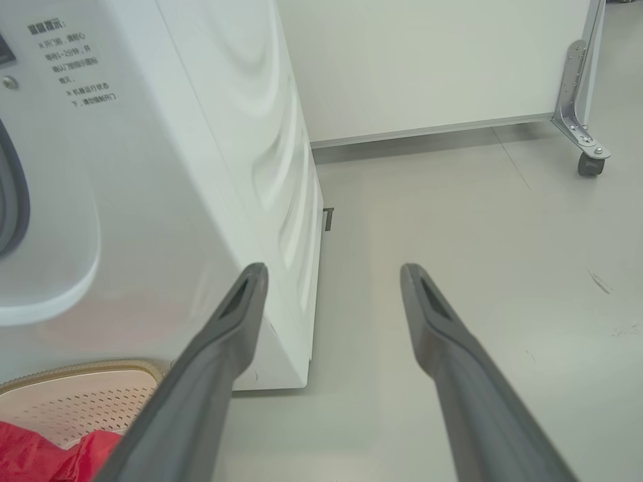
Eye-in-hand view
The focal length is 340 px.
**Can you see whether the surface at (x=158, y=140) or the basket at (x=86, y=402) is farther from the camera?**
The basket at (x=86, y=402)

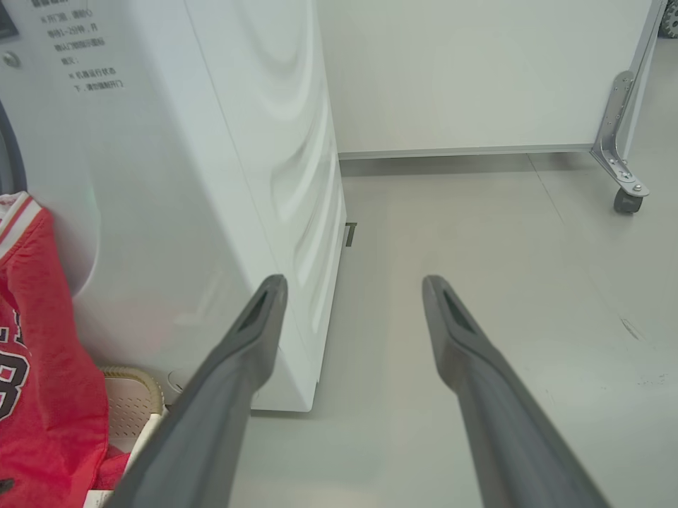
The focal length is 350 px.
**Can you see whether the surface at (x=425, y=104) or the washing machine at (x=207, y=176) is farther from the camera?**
The surface at (x=425, y=104)

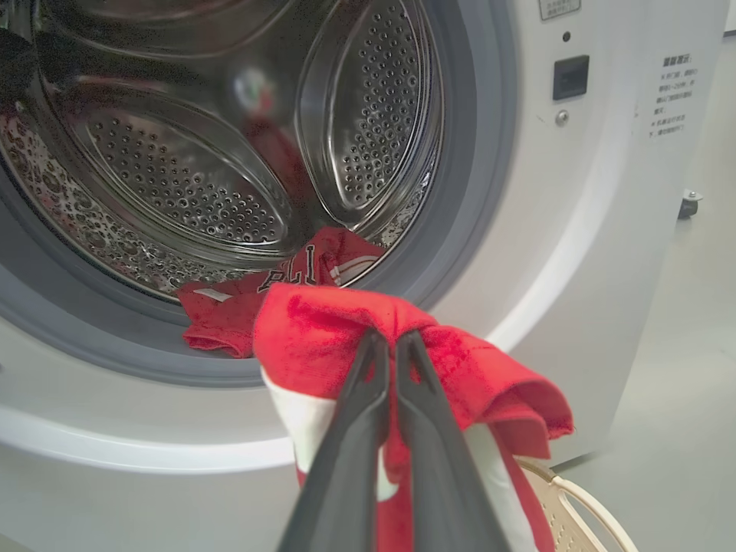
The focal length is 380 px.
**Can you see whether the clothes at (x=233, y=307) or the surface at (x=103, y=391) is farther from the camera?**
The clothes at (x=233, y=307)

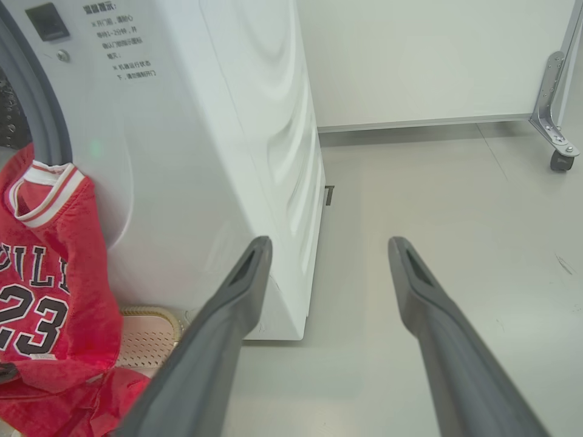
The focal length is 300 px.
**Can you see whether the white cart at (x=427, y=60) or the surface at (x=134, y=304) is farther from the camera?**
The white cart at (x=427, y=60)

